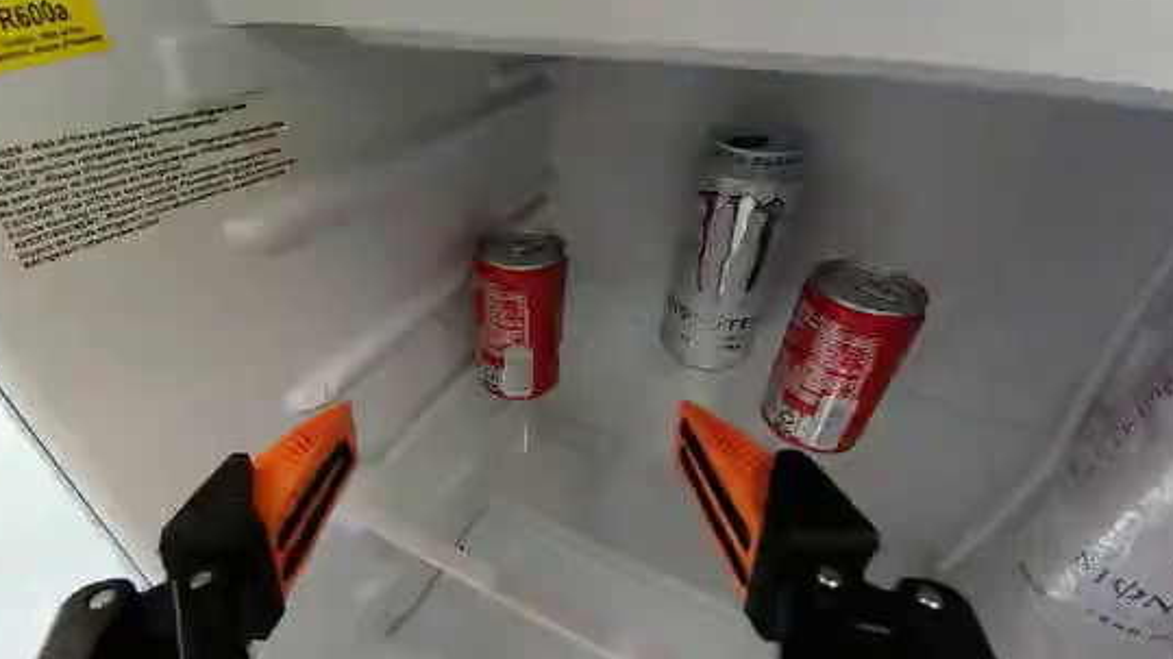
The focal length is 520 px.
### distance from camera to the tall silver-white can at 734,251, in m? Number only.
0.310

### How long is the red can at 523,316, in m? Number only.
0.108

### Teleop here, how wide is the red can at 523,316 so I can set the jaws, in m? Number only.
0.053

